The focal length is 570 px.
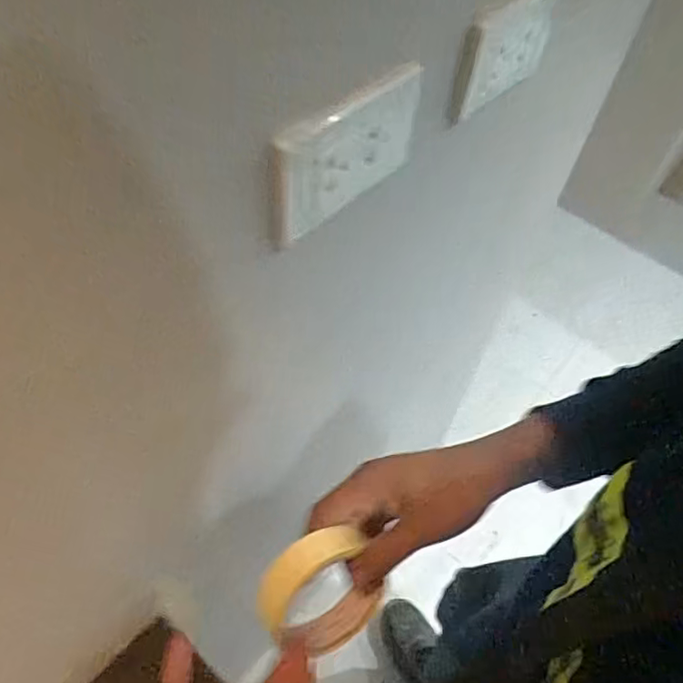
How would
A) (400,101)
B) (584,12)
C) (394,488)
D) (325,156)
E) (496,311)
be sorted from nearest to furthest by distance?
(325,156) → (400,101) → (394,488) → (584,12) → (496,311)

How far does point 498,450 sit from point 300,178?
9.39 inches

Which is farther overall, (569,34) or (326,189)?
(569,34)

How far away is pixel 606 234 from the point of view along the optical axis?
7.057ft

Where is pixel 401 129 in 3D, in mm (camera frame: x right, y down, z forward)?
(39, -135, 364)

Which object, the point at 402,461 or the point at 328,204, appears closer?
the point at 328,204

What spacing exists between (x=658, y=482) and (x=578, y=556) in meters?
0.095

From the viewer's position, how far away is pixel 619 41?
0.693 m

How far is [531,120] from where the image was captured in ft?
2.216

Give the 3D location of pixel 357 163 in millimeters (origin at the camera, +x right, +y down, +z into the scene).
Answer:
(9, -107, 340)

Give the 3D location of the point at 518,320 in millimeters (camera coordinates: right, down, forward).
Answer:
(622, -75, 2006)

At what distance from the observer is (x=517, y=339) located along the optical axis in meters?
2.043

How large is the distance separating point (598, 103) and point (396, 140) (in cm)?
57.7

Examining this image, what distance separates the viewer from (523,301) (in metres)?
1.983

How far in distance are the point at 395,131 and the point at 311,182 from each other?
0.255 feet

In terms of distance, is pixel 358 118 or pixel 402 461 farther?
pixel 402 461

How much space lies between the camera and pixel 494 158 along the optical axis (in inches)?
27.76

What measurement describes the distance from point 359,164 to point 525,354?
1.846 m

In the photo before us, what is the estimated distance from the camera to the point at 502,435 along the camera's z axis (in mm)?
423

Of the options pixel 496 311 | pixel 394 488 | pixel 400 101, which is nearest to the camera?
pixel 400 101

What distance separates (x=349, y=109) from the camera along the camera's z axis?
30.8cm

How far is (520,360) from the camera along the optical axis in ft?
6.732
